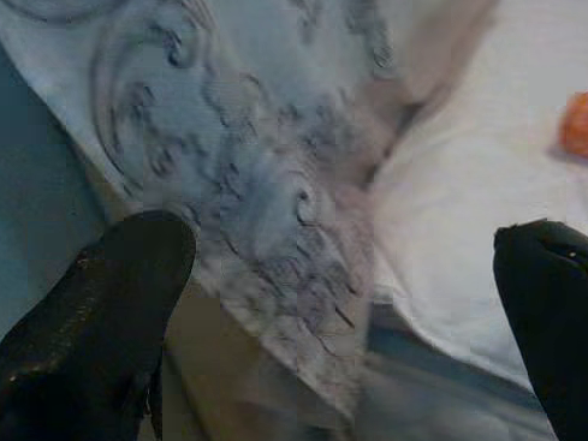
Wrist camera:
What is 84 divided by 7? 12
Can you tell how far the patterned throw at (238,143) is from the camera (cm)? A rough figure will do. Digits only. 28
Quick one: the spot at (10,210) or the spot at (46,75), which is farther out from the camera? spot at (10,210)
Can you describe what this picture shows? A blurry close view shows two dark gripper fingers over a pale cloth with a scrolling pattern, next to a white surface with a small orange object at the right edge.
Which is more close to camera, the spot at (59,13) or the spot at (396,227)? spot at (59,13)
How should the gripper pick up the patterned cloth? Pinch a fold gently and lift slowly
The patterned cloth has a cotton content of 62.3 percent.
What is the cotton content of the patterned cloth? The patterned cloth's cotton content is 62.3 percent.
Estimate the distance from the camera to the spot at (337,386). Measure in cm. A rough figure will do. Digits only. 35
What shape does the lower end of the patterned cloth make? A pointed corner
